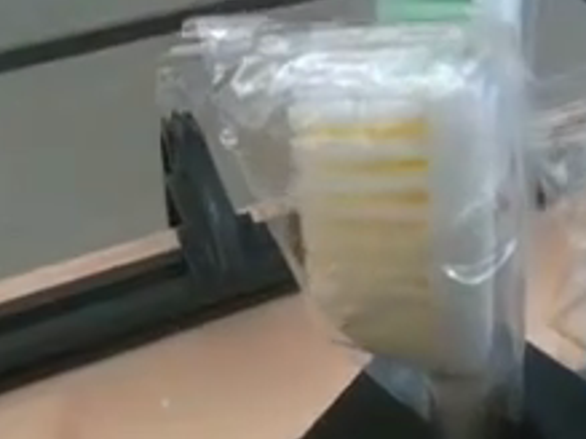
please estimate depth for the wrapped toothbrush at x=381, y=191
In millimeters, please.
Approximately 78 mm.
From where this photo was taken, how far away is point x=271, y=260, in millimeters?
293 mm.
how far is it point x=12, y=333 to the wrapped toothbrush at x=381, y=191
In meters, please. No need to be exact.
About 0.22 m.
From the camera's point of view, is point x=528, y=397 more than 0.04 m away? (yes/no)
Yes
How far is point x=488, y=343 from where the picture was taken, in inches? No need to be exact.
3 in.
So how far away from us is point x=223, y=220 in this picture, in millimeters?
Roughly 287 mm from the viewpoint.
